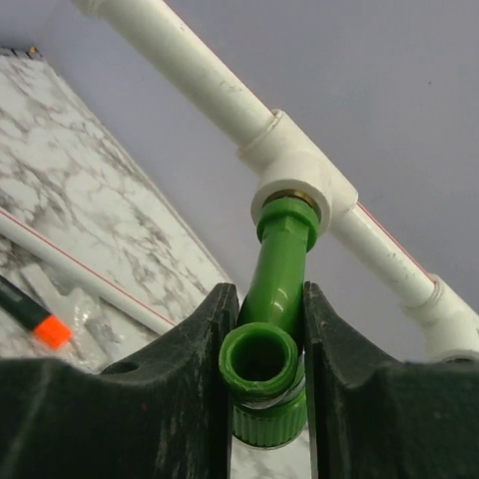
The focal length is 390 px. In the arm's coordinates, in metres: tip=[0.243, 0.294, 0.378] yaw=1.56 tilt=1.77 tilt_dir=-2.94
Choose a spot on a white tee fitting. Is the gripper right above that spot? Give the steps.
White tee fitting: pixel (302, 184)
Going straight down, the gripper lands at: (270, 293)
Offset right in the image ≈ -0.006 m (as if seen from straight overhead; perspective puts the point's pixel right of the landing spot)
Offset up in the image ≈ 0.049 m
Image right, in the arm's axes = (cos(yaw), sin(yaw)) = (cos(1.56), sin(1.56)) = (0.011, 1.000)
Image up, in the arm's axes = (-sin(yaw), cos(yaw)) = (-1.000, 0.011)
Move = offset right × image right + offset up × image up = -0.006 × (0.011, 1.000) + 0.049 × (-1.000, 0.011) = (-0.049, -0.005) m
Target = tip + move = (0.243, 0.294) + (-0.049, -0.005) = (0.194, 0.289) m
Length of the move = √((-0.049)² + (-0.005)²) = 0.049 m
Lined up (within 0.02 m)? 0.049 ≥ 0.02, so no
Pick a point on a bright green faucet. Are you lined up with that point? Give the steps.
Bright green faucet: pixel (277, 289)
Going straight down, the gripper lands at: (270, 293)
Offset right in the image ≈ -0.006 m
Offset up in the image ≈ -0.011 m
Image right, in the arm's axes = (cos(yaw), sin(yaw)) = (cos(1.56), sin(1.56)) = (0.011, 1.000)
Image up, in the arm's axes = (-sin(yaw), cos(yaw)) = (-1.000, 0.011)
Move = offset right × image right + offset up × image up = -0.006 × (0.011, 1.000) + (-0.011) × (-1.000, 0.011) = (0.011, -0.006) m
Target = tip + move = (0.243, 0.294) + (0.011, -0.006) = (0.254, 0.288) m
Length of the move = √(0.011² + (-0.006)²) = 0.013 m
Lined up (within 0.02 m)? 0.013 < 0.02, so yes
